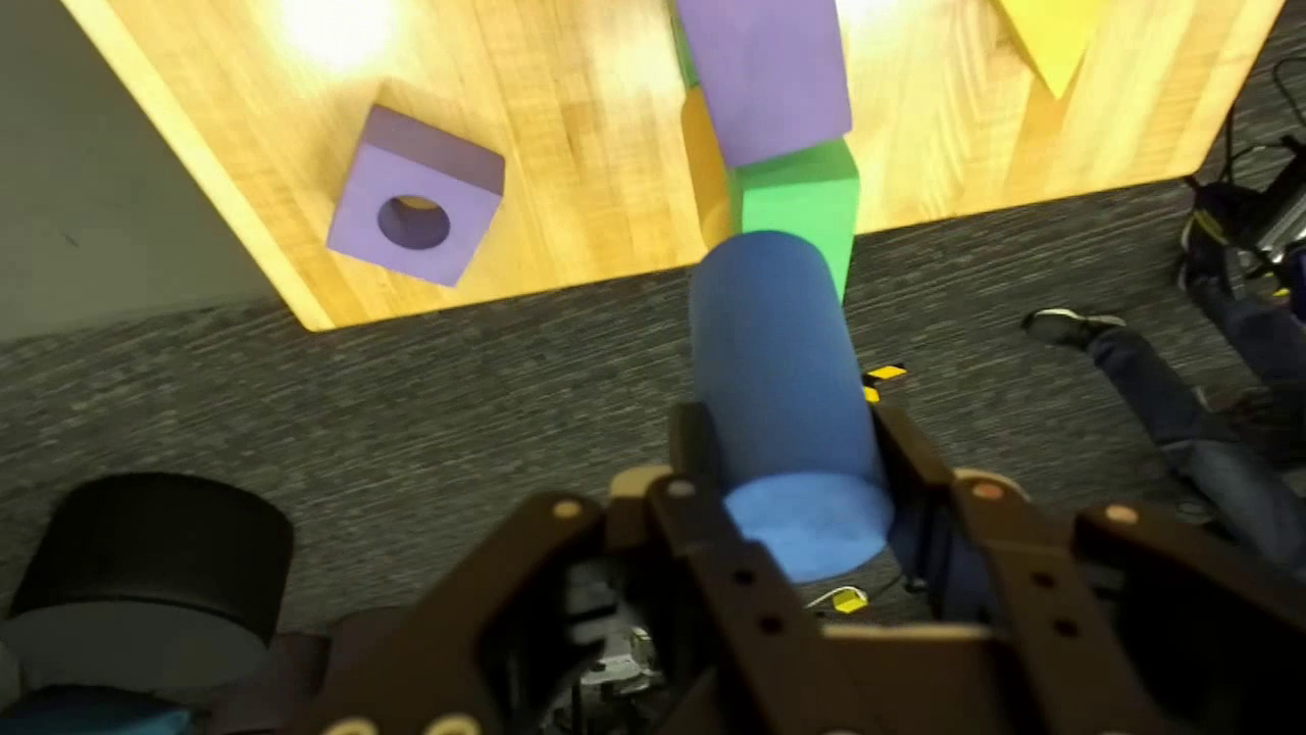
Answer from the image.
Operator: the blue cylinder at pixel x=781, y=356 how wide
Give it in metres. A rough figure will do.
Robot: approximately 0.03 m
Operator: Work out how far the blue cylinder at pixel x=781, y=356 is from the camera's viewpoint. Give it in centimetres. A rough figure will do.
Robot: approximately 16 cm
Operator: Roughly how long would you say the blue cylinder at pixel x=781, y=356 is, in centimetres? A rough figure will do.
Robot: approximately 8 cm
